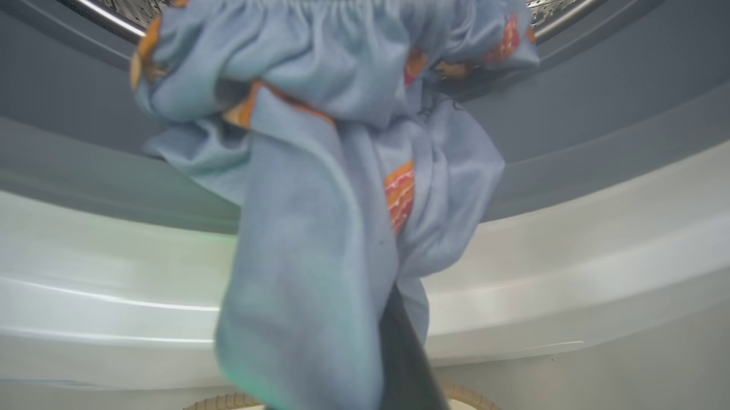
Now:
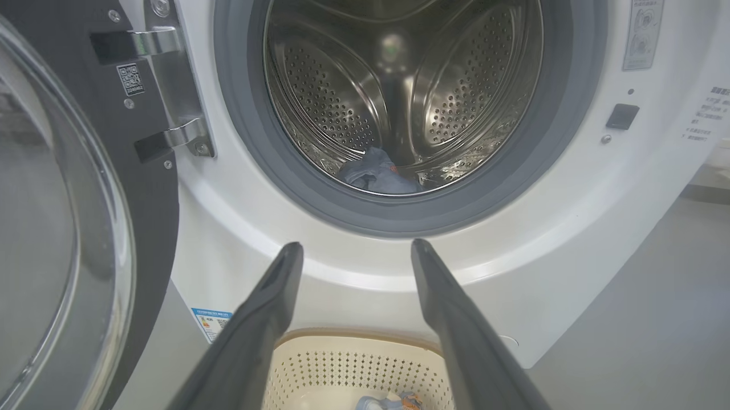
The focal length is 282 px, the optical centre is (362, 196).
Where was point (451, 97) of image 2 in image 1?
out of view
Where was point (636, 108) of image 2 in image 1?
out of view
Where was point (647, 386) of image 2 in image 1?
[667, 332]
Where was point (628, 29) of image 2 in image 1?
out of view
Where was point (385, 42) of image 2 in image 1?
out of view
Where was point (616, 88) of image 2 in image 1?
out of view
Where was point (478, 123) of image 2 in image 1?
out of view
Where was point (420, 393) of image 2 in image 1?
out of view
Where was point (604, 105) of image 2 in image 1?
out of view
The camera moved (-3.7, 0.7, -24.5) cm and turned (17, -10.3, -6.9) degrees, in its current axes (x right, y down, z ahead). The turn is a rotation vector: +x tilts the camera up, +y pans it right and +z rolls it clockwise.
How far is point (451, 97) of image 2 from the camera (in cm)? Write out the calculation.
Same point in image 1: out of view, so can't triangulate
Depth ≈ 57.1 cm
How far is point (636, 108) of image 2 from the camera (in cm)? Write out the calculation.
Same point in image 1: out of view, so can't triangulate
Depth ≈ 23.7 cm
